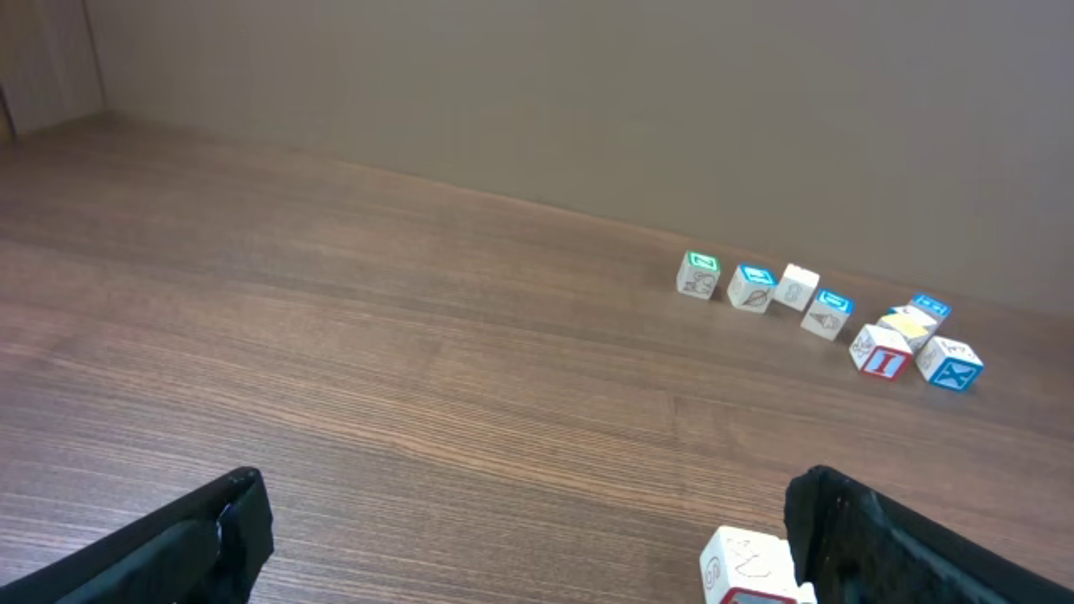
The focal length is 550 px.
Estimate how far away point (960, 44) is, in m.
0.493
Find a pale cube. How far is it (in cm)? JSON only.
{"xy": [698, 270], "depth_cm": 49.1}
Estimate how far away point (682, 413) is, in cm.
36.3
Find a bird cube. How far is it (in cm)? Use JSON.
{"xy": [948, 361], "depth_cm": 44.2}
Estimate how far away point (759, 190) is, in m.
0.584
